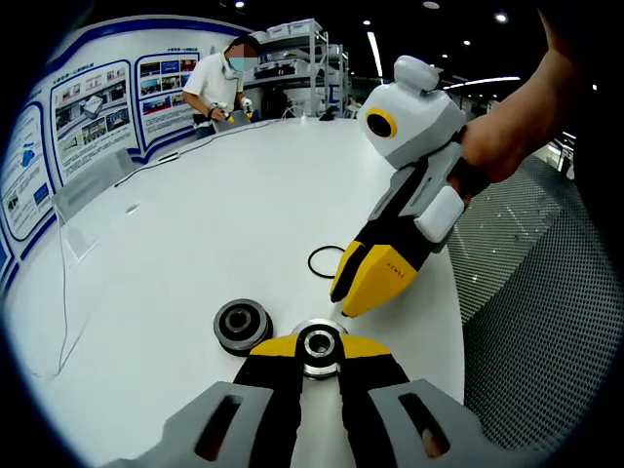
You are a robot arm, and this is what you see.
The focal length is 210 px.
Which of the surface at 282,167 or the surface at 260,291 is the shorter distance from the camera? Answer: surface at 260,291
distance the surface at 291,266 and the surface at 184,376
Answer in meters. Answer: 0.142
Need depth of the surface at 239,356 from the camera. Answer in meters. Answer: 0.123
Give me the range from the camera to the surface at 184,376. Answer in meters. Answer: 0.105
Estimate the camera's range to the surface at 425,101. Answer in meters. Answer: 0.104
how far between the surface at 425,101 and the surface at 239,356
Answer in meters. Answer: 0.222
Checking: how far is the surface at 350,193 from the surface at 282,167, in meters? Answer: 0.193
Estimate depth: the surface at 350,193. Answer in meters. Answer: 0.323
